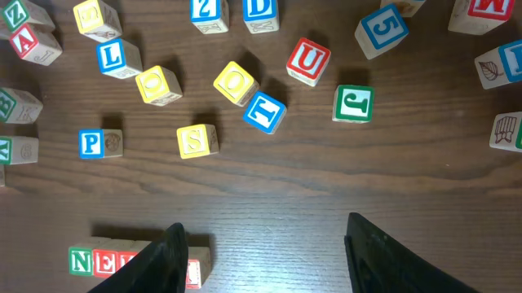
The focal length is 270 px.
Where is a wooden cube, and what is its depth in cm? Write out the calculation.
Position in the image: (99, 24)
Endpoints: (77, 26), (116, 15)
Size in pixels = √((116 − 77)² + (26 − 15)²) = 41 px
Actual size ≈ 4.1 cm
Depth = focal length × actual size ÷ size in pixels = 270 × 4.1 ÷ 41 = 27.0 cm
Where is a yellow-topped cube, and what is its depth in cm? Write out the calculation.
Position in the image: (236, 85)
Endpoints: (226, 97), (247, 72)
Size in pixels = √((247 − 226)² + (97 − 72)²) = 33 px
Actual size ≈ 3.0 cm
Depth = focal length × actual size ÷ size in pixels = 270 × 3.0 ÷ 33 = 24.5 cm
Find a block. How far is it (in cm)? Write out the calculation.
Position in the image: (308, 60)
Endpoints: (292, 54), (324, 70)
Size in pixels = √((324 − 292)² + (70 − 54)²) = 36 px
Actual size ≈ 3.2 cm
Depth = focal length × actual size ÷ size in pixels = 270 × 3.2 ÷ 36 = 24.0 cm
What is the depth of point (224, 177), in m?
0.28
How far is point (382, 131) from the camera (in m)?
0.25
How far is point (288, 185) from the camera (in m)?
0.27
